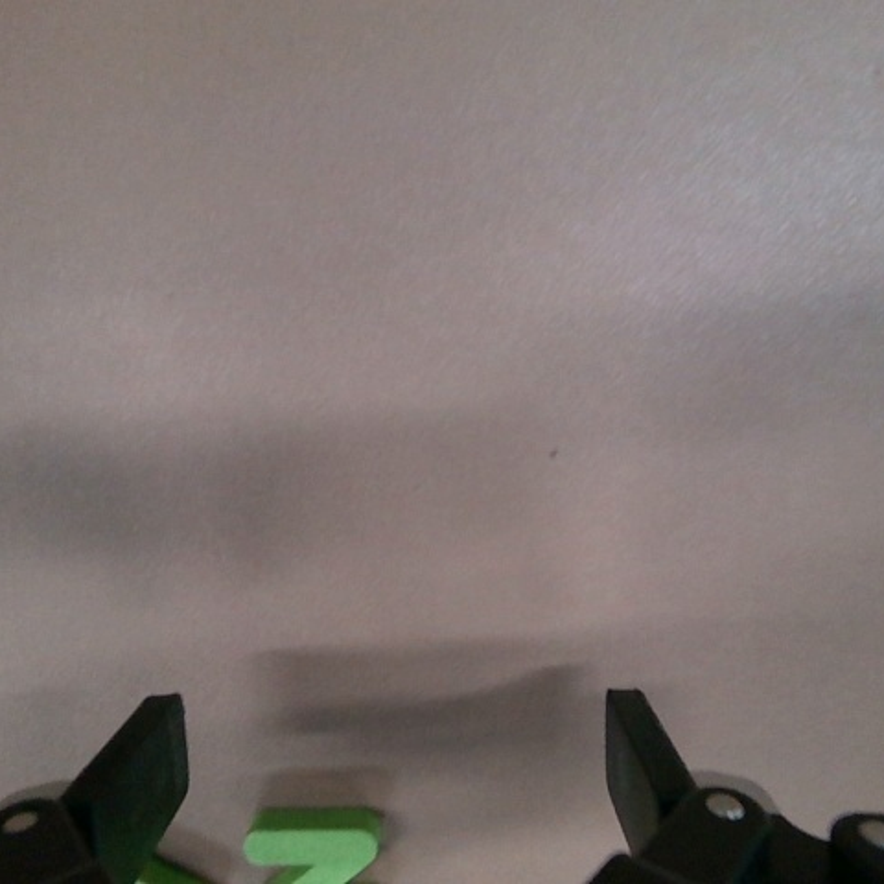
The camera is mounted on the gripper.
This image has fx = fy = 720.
What's the move from fingertips to the green letter located at (314,842), per gripper axis?
left: 19 mm, down: 33 mm and back: 3 mm
